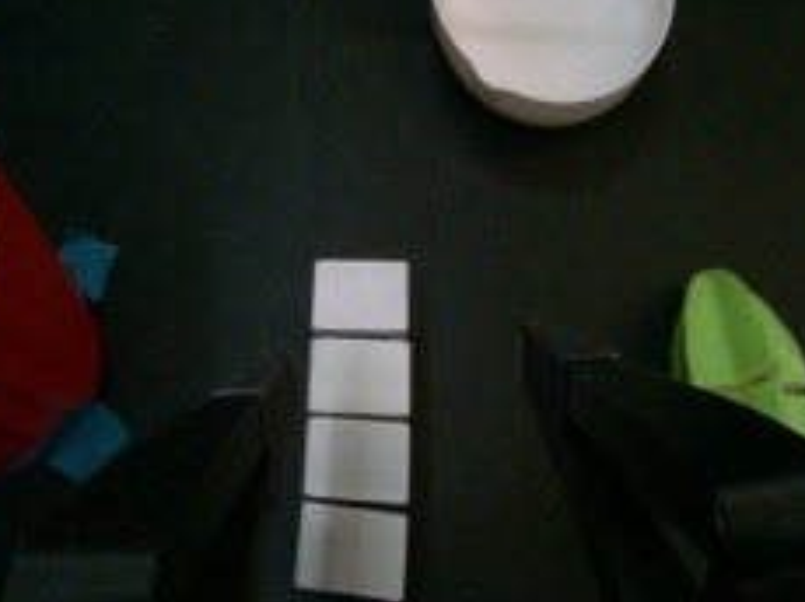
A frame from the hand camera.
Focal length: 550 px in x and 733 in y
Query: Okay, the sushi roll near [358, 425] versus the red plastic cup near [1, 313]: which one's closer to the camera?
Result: The red plastic cup.
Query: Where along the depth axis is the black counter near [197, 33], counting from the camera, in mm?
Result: 273mm.
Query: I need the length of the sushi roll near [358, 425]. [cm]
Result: 3.6cm.
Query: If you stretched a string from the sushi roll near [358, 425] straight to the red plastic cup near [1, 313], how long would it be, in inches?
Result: 4.5in.
